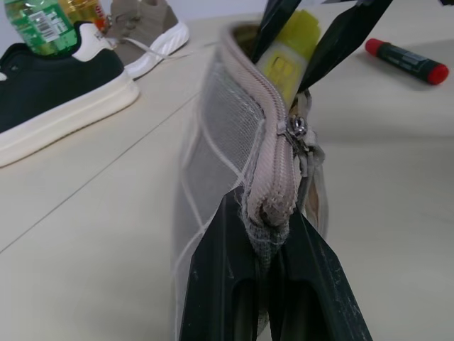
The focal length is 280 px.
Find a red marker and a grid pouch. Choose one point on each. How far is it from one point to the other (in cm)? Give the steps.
Red marker: at (406, 61), depth ≈ 28.5 cm
Grid pouch: at (228, 135), depth ≈ 10.9 cm
Gap in the image plane ≈ 21.0 cm
Depth gap = 28.5 − 10.9 = 17.6 cm
Straight-line distance = √(gap in the image plane² + depth gap²) = √(21.0² + 17.6²) = 27.4 cm
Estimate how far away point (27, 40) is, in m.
0.321
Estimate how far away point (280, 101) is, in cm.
8.2
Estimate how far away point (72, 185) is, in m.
0.266
